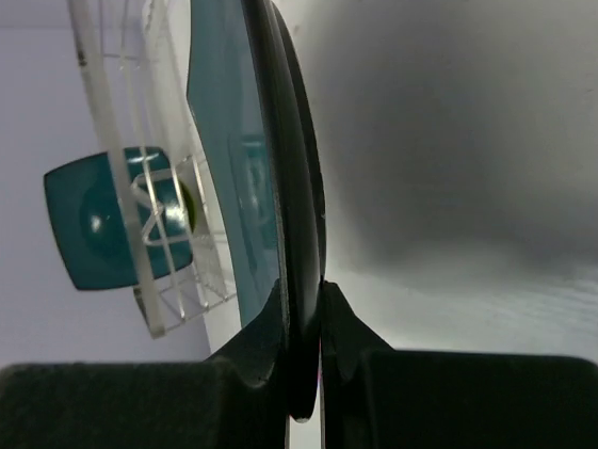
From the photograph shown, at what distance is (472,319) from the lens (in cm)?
17.9

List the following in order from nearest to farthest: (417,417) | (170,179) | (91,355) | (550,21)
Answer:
(417,417) < (550,21) < (170,179) < (91,355)

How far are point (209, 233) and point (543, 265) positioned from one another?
1.608ft

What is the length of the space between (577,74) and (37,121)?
81.4cm

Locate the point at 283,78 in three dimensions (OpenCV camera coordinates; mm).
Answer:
(-4, -33, 96)

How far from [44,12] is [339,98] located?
2.123ft

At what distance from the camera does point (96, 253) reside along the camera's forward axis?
21.80 inches

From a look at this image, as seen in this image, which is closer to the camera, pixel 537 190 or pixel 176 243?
pixel 537 190

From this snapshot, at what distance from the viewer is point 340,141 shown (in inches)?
9.59

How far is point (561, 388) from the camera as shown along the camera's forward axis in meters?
0.032

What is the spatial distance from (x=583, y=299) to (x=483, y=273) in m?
0.040

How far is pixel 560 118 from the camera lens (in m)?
0.127

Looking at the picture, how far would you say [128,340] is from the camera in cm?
80.6

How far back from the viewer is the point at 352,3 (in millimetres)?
208

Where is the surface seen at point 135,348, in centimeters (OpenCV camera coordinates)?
(-31.5, 23.9, 81.3)

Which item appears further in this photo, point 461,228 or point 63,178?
point 63,178

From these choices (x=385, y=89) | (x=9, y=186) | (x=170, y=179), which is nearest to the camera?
(x=385, y=89)

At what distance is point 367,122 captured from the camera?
21.7 cm

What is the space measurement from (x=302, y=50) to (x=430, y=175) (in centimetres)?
12.9

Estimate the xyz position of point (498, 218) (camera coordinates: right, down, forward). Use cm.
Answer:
(7.5, -0.2, 15.6)

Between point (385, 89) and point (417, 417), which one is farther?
point (385, 89)

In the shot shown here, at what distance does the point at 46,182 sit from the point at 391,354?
629mm

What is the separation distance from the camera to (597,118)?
11.8 centimetres
